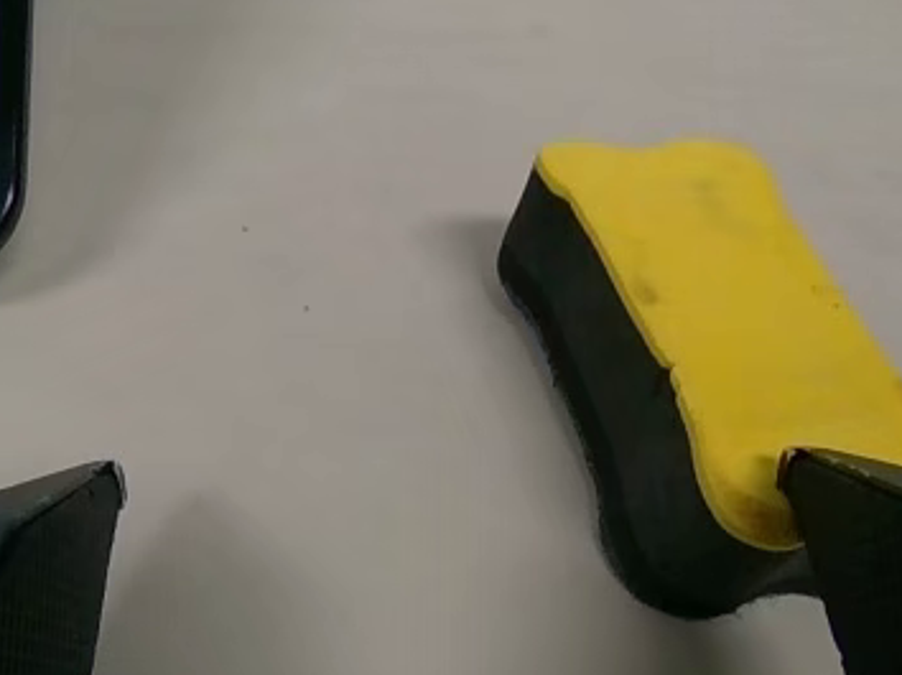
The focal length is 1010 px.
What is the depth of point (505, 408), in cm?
13.5
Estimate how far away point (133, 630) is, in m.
0.11
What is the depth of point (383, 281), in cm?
14.7
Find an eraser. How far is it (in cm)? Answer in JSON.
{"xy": [704, 345], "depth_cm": 11.4}
